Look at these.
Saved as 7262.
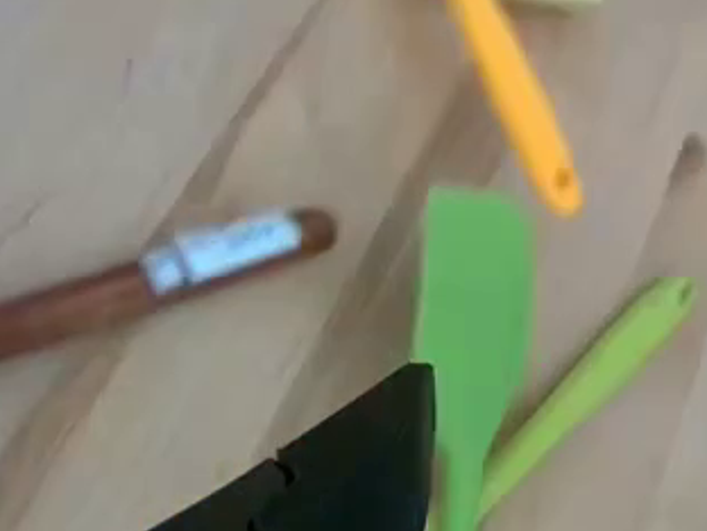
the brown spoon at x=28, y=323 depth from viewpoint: 6.3 inches
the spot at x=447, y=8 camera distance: 8.7 inches
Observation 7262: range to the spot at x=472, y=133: 8.8 inches
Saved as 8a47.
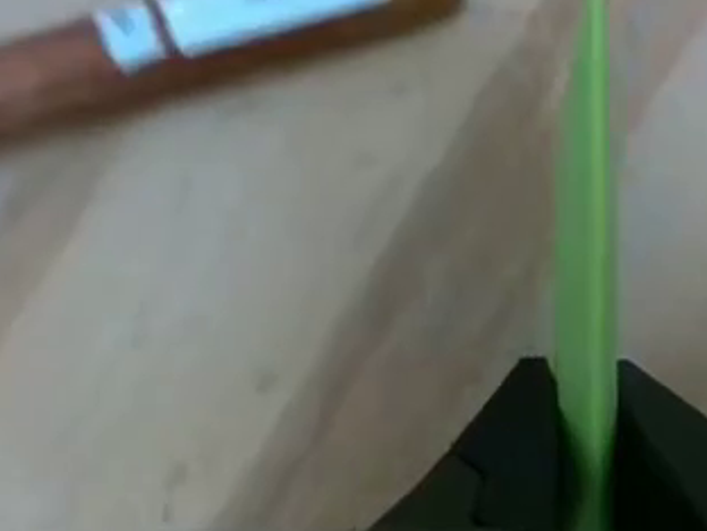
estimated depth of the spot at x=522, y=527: 2.3 inches
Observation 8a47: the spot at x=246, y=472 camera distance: 4.3 inches
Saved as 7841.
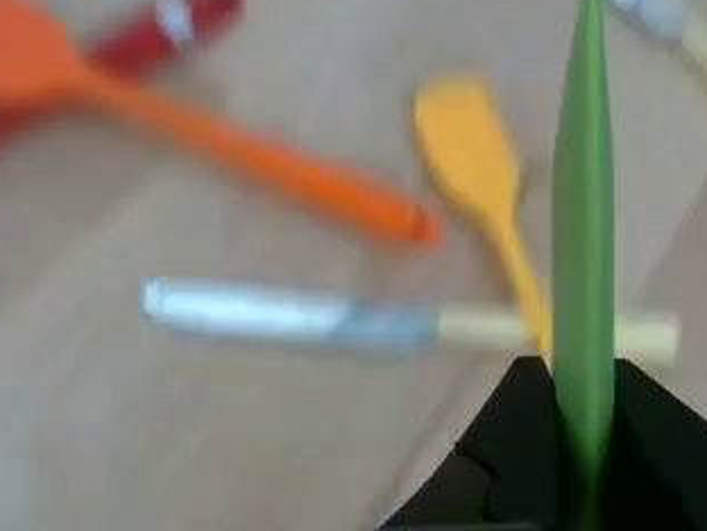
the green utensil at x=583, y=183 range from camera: 3.5 inches
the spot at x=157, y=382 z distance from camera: 10.6 inches
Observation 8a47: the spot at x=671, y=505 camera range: 2.6 inches
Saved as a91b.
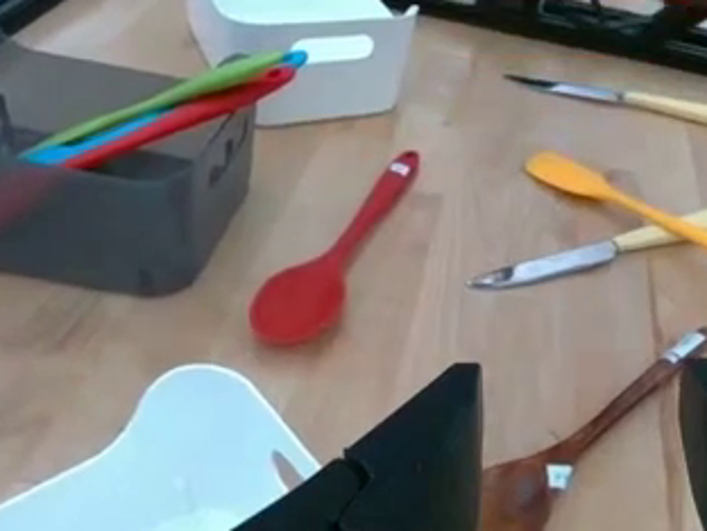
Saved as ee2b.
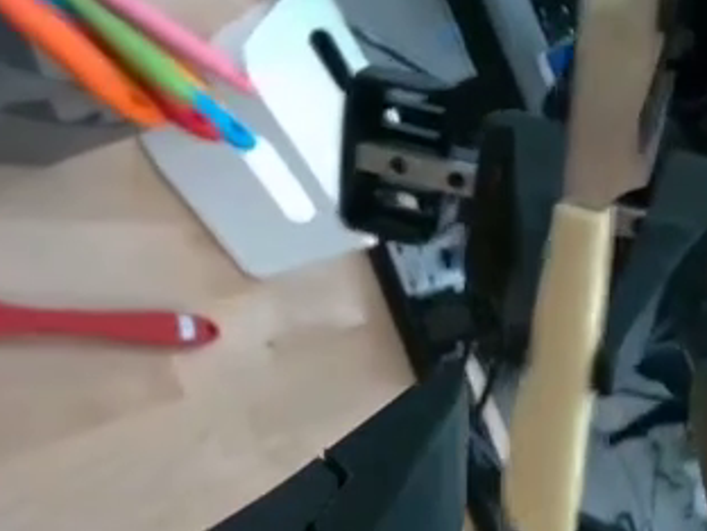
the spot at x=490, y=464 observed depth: 24.9 inches
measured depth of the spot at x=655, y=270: 6.5 inches
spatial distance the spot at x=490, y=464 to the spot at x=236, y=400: 11.7 inches
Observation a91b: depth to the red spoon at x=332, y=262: 16.5 inches
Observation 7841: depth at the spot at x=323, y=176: 11.4 inches
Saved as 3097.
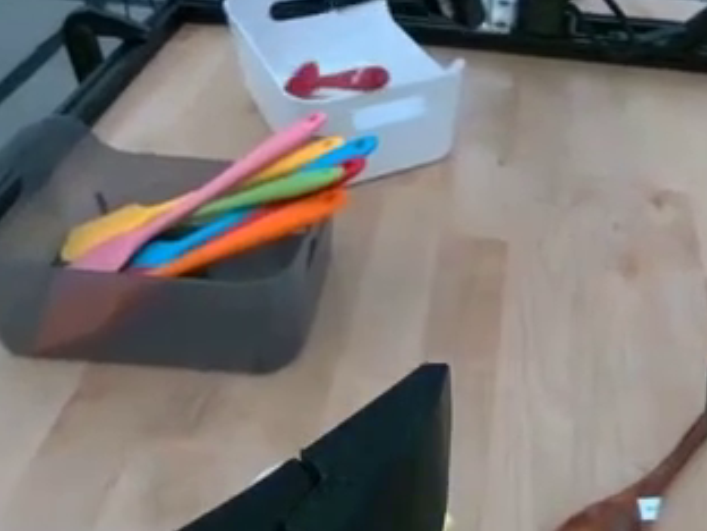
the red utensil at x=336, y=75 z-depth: 22.2 inches
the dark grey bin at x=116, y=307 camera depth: 16.4 inches
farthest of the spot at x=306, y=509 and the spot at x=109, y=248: the spot at x=109, y=248
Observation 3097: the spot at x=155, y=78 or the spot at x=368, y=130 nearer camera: the spot at x=368, y=130
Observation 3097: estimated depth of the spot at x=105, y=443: 16.5 inches
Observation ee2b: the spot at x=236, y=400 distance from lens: 16.5 inches
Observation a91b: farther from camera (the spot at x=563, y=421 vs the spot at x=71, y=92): the spot at x=71, y=92
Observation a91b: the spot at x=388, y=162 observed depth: 20.4 inches
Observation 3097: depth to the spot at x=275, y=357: 17.2 inches
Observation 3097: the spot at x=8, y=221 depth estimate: 19.2 inches
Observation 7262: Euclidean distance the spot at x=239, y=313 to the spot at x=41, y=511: 2.2 inches
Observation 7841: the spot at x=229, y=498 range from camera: 10.4 inches
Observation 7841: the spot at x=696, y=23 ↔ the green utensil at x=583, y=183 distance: 13.5 inches
